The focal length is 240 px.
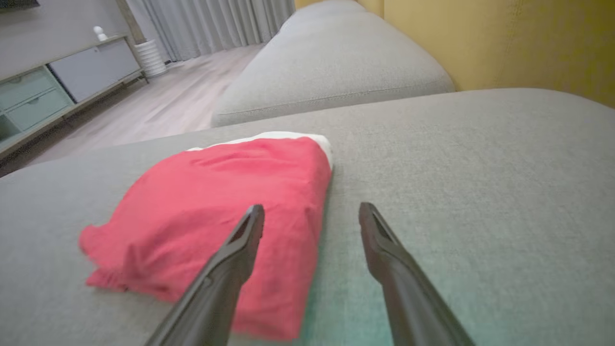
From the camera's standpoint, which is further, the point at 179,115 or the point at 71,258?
the point at 179,115

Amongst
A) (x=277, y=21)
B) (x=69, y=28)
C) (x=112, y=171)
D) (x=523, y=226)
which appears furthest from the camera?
(x=277, y=21)

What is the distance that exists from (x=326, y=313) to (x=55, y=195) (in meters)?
0.37

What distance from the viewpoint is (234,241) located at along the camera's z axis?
86 mm

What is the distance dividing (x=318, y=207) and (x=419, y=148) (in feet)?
0.44

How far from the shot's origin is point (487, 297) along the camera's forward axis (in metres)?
0.12

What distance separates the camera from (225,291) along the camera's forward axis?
69mm

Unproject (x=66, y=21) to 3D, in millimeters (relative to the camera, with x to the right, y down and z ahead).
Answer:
(-2257, -1599, 2042)

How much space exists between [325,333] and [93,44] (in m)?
2.99

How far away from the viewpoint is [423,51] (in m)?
0.57

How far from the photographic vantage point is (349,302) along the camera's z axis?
133 millimetres

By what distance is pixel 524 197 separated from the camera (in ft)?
0.54

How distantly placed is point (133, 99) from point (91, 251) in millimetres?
2691

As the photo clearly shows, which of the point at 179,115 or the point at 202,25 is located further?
the point at 202,25

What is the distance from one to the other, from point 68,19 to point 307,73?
3037 mm

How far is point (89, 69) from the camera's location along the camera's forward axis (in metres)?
1.93

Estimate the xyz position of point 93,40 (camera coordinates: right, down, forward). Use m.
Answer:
(-2.205, -1.565, 2.303)

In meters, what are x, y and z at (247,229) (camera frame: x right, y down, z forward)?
(-0.023, 0.014, 0.091)

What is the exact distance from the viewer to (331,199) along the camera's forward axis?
0.19 m

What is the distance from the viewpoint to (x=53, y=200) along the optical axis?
0.909 feet

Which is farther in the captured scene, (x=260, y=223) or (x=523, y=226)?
(x=523, y=226)

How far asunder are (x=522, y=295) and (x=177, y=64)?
3.98m

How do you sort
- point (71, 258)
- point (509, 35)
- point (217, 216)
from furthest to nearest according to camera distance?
point (509, 35)
point (71, 258)
point (217, 216)
